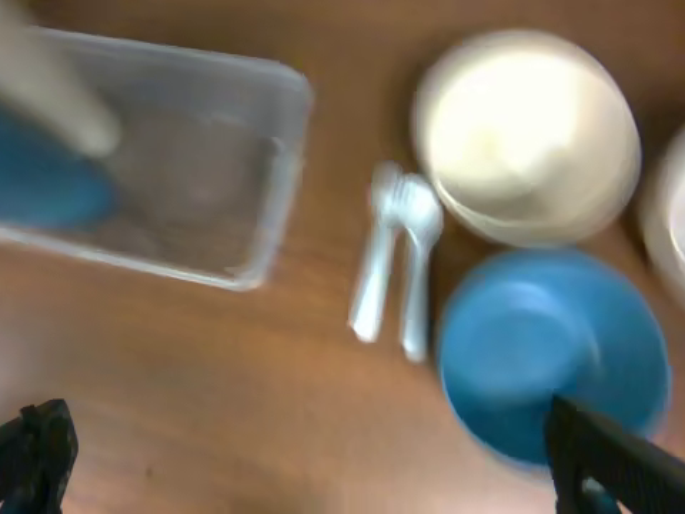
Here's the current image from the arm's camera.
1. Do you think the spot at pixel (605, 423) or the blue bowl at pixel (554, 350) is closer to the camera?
The nearer one is the spot at pixel (605, 423).
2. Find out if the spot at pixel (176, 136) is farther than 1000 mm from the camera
no
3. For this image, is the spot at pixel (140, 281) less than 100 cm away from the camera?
yes
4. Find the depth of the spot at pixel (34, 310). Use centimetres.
Somewhere near 44.4 cm.
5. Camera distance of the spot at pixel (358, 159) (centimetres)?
46.6 cm from the camera.
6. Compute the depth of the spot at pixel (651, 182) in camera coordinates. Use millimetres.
The camera is 456 mm from the spot at pixel (651, 182).
